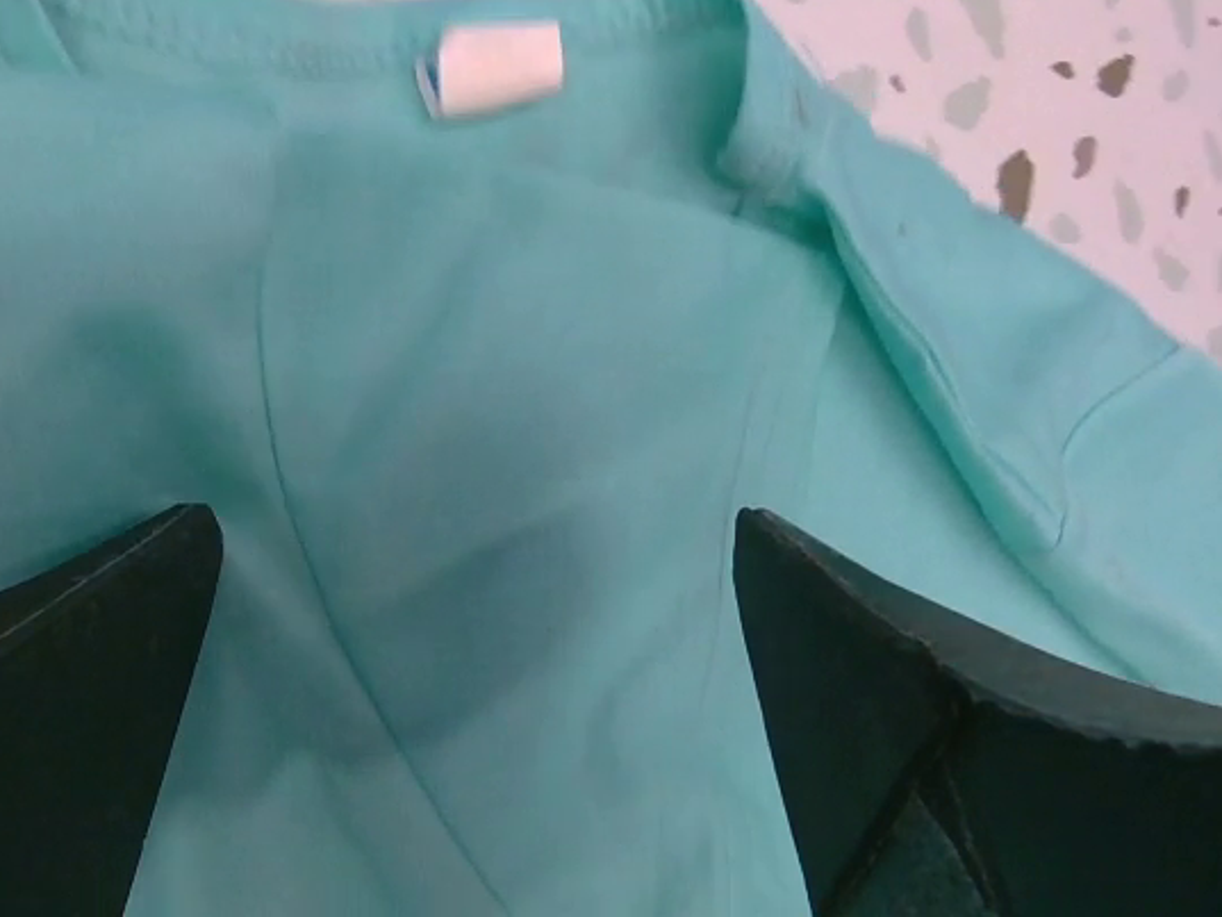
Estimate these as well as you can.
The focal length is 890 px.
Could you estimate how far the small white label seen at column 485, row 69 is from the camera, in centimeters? Roughly 17.5 cm from the viewpoint.
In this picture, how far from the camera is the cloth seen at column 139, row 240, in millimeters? Roughly 144 mm.
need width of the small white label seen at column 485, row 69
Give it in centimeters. That'd be about 1.7 cm.
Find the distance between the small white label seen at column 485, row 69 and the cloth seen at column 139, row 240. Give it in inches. I'd say 2.9 in.
